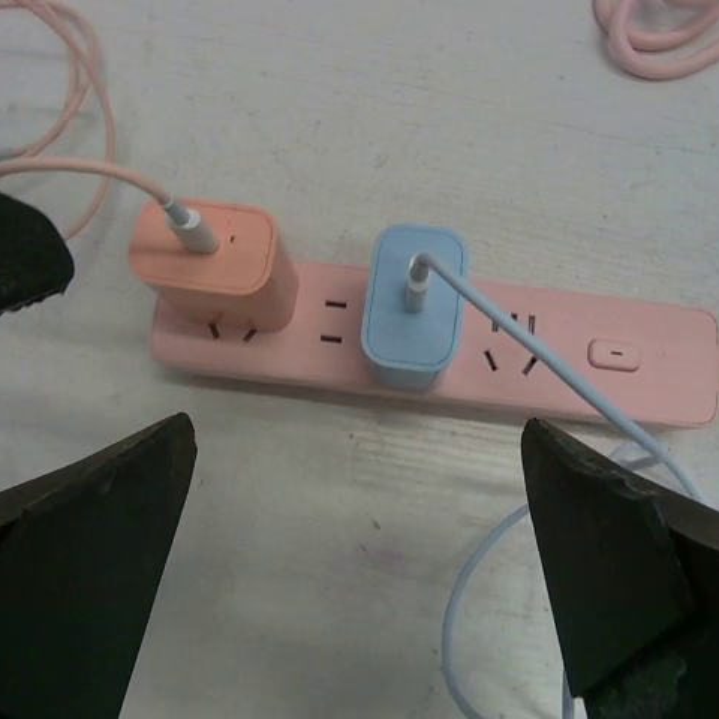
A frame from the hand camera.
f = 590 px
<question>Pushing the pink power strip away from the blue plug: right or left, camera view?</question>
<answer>right</answer>
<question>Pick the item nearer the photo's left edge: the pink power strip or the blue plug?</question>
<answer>the blue plug</answer>
